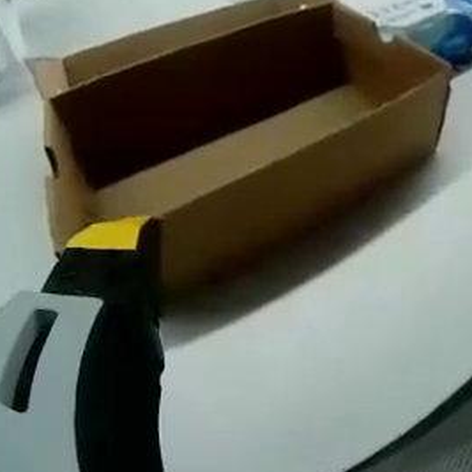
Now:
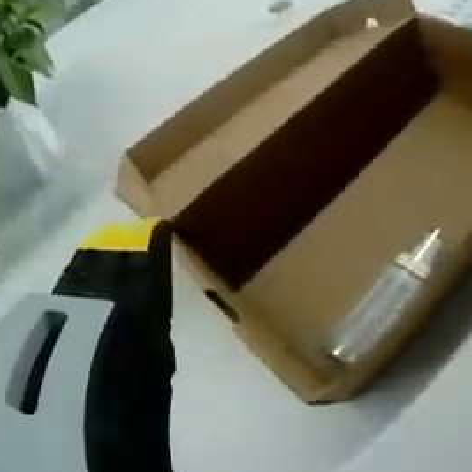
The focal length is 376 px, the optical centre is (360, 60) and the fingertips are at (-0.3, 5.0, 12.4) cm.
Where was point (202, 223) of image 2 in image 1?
[81, 110]
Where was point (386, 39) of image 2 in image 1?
[295, 14]
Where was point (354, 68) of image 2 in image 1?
[254, 28]
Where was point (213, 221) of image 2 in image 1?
[93, 113]
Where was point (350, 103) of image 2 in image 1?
[246, 59]
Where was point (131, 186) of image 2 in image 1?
[52, 83]
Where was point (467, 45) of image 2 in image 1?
[371, 38]
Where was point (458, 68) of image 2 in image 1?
[364, 63]
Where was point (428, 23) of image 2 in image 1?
[341, 12]
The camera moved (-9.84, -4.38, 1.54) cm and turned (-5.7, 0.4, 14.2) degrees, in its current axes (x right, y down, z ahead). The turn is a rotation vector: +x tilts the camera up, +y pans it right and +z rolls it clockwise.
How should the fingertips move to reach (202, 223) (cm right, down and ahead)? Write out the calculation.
In image 1: (81, 110)
Lens distortion: too large to triangulate
Depth ≈ 23.1 cm
Right of the camera ≈ -11.2 cm
Down from the camera ≈ 11.6 cm
From the fingertips = (right, down, depth) − fingertips = (-11.2, 11.6, 23.1) − (-0.3, 5.0, 12.4) = (-10.9, 6.6, 10.7) cm
Would the fingertips close on that exact spot? no
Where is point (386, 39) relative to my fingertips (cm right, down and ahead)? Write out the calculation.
In image 1: (295, 14)
Lens distortion: small
With the camera's turn undone = (295, 14) rotated by (5.7, -0.4, -14.2) degrees = (277, -6)
Shift in x = 277 − 386 = -109 px
Pixels from centre = 277 − 360 = -83 px
Depth = (focal length × move right − pixels from centre × move ahead) ÷ shift = (376 × (-9.84) − (-83) × 1.54) ÷ (-109) = (-3699.84 − (-127.82)) ÷ (-109) = -3572.02 ÷ (-109) = 32.8 cm
Right of the camera = (x − centre x) × depth ÷ focal length = (386 − 360) × 32.8 ÷ 376 = 2.3 cm
Down from the camera = (y − centre y) × depth ÷ focal length = (39 − 60) × 32.8 ÷ 376 = -1.8 cm
From the fingertips = (right, down, depth) − fingertips = (2.3, -1.8, 32.8) − (-0.3, 5.0, 12.4) = (2.6, -6.8, 20.4) cm
Would the fingertips close on that exact spot? no
